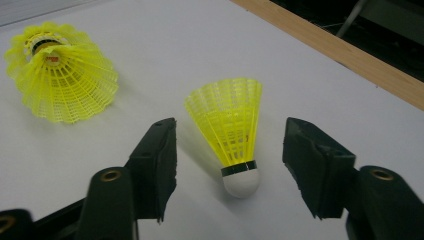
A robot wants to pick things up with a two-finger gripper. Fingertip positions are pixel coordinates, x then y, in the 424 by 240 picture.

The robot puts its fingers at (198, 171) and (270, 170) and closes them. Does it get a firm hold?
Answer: Yes

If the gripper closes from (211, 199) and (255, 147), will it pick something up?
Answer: No

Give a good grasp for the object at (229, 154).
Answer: [[176, 110], [261, 104]]

